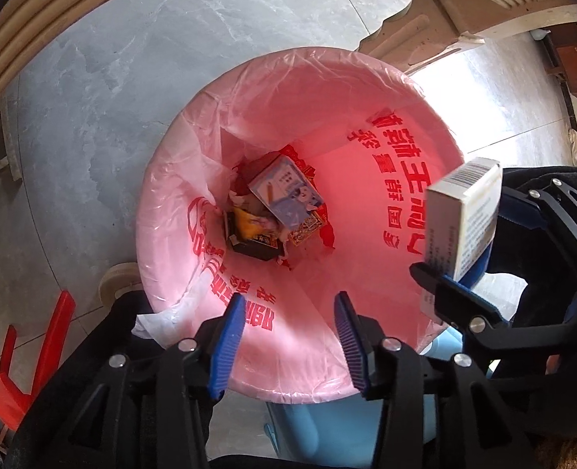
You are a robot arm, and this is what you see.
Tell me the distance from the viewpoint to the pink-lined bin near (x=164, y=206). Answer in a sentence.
The camera is 12.1 cm from the pink-lined bin near (x=164, y=206).

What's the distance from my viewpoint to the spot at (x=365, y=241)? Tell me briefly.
Depth: 30.4 cm.

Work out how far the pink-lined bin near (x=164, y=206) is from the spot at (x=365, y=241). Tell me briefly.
Best guess: 24.9 cm.

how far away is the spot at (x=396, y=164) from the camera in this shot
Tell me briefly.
22.5 cm.

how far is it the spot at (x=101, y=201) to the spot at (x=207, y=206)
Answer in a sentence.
My estimate is 26.2 cm.

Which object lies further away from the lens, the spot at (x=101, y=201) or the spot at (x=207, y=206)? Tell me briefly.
The spot at (x=101, y=201), by depth.

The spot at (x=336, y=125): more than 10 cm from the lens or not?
Yep

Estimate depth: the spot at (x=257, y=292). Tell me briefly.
27.0 cm, roughly.

